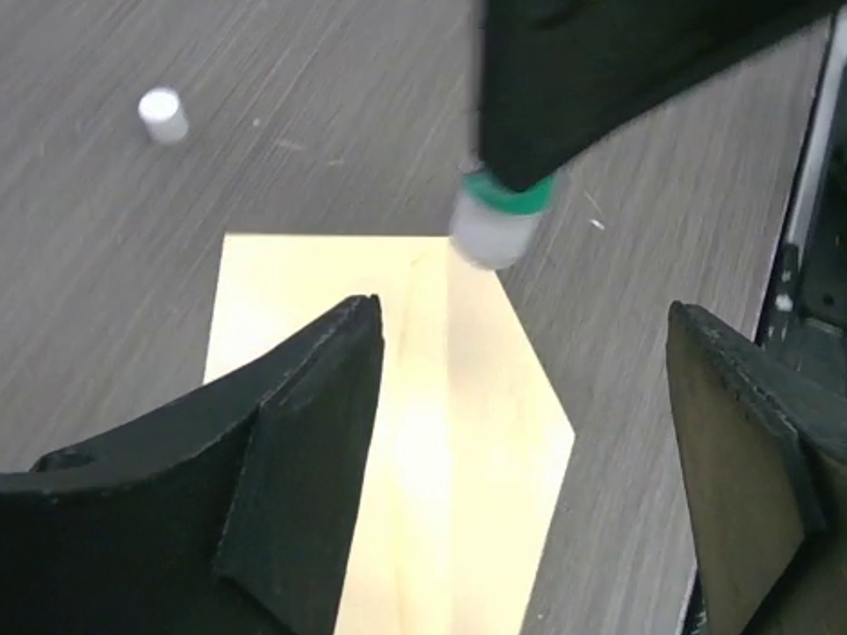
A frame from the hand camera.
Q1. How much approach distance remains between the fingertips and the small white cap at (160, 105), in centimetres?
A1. It's 22.1cm.

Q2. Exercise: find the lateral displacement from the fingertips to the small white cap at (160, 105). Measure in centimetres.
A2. About 19.0cm left.

